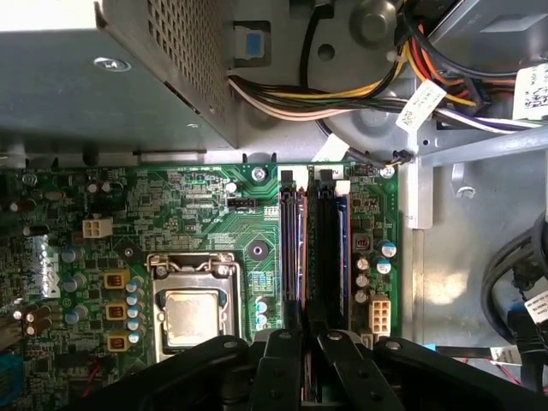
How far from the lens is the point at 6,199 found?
19.0 centimetres

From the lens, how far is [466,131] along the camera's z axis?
0.628ft

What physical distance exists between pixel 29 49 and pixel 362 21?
0.186 metres

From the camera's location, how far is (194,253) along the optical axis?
0.632 ft

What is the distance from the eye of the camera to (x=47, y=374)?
200 millimetres

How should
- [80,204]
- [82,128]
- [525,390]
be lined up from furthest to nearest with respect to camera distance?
[80,204] → [82,128] → [525,390]

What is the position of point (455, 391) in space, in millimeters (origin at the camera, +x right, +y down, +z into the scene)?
(46, 46, 85)

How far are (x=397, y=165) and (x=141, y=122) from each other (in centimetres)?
13.6

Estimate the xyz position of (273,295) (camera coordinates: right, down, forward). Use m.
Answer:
(-0.001, 0.050, 0.194)

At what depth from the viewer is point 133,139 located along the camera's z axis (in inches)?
5.94

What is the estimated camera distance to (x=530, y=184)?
0.677 feet

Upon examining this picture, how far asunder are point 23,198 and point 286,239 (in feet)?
0.504

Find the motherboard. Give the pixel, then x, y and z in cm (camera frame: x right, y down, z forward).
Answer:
(206, 197), at (-3.8, -0.7, 19.2)

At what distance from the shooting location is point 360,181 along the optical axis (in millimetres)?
191

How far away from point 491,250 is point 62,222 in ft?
0.849

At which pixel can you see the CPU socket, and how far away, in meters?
(190, 312), 0.192 meters

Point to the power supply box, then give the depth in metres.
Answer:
(112, 69), 0.066 metres

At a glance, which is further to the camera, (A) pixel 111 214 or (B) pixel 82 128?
(A) pixel 111 214

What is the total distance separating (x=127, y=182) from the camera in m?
0.193

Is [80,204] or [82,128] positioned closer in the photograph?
[82,128]
